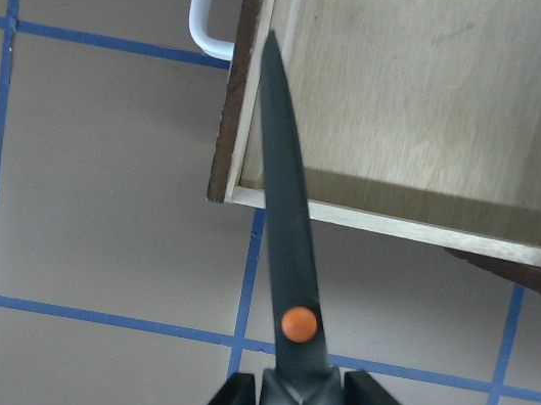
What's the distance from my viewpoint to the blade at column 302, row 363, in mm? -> 141
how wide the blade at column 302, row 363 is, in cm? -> 1.3
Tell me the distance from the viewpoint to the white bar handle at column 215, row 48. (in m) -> 0.265
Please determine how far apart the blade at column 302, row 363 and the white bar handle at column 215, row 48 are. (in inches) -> 7.5
